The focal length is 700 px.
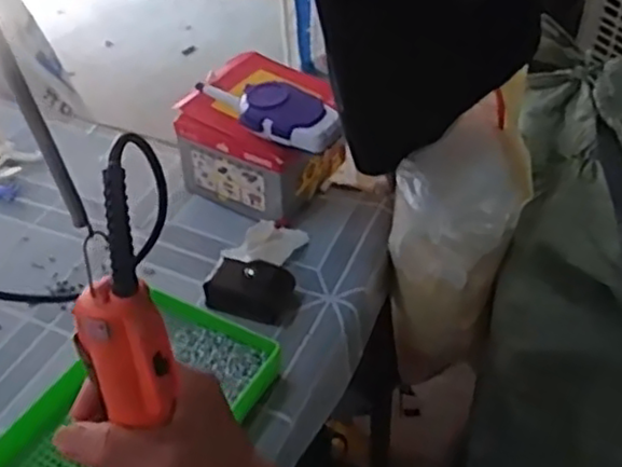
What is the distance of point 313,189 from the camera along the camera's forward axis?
2.540 feet

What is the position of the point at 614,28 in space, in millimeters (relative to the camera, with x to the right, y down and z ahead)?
(734, -494, 1680)

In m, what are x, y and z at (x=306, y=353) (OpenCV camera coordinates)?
(-0.004, 0.107, 0.635)

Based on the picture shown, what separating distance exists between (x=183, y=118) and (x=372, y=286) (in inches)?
10.70

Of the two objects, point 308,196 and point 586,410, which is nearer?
point 586,410

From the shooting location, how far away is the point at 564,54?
927 mm

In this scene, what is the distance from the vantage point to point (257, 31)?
94.38 inches

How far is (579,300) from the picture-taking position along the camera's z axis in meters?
0.634

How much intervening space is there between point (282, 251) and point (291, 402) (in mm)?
173

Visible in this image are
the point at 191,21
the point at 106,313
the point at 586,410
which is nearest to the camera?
the point at 106,313

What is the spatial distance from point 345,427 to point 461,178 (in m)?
0.801

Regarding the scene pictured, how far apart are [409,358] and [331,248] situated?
0.174 m

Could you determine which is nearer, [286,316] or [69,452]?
[69,452]

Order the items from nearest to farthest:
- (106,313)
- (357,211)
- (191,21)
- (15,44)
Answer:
(106,313), (357,211), (15,44), (191,21)

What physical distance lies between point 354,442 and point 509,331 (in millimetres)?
636

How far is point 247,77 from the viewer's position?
771mm

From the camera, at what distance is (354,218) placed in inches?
29.46

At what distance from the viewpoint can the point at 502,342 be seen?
0.681m

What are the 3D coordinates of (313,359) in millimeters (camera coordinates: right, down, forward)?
(2, 112, 631)

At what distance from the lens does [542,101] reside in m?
0.875

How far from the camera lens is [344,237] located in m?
0.731

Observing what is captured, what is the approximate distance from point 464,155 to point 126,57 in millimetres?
1986

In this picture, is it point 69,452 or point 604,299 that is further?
point 604,299
